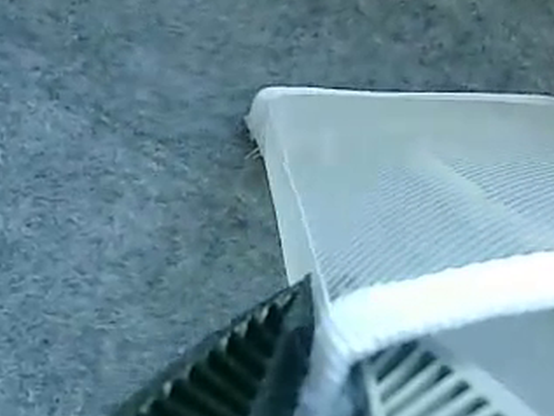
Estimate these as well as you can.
- Depth to the surface at [100, 252], please.
1. 106.9 in 2. 51.3 in 3. 11.8 in 4. 24.6 in
- 3
- Is the surface at [359, 357] more remote from the camera than the surface at [228, 221]?
1. No 2. Yes
- 1
- Could you tell me how far apart the surface at [65, 221] and the surface at [228, 221] really are?
1. 3.4 in 2. 4.9 in 3. 2.4 in 4. 7.0 in
- 3
- What depth does the camera see the surface at [109, 343] at?
1. 1.4 in 2. 2.8 in 3. 11.4 in 4. 5.6 in
- 3
- I'd like the distance from the camera to the surface at [119, 161].
1. 29.9 in 2. 12.2 in 3. 19.1 in 4. 7.8 in
- 2
- Are the camera and the surface at [65, 221] separated by more than 6 in?
1. Yes 2. No
- 1
- What's the depth to the surface at [282, 285]?
1. 11.7 in 2. 18.6 in 3. 7.4 in
- 1
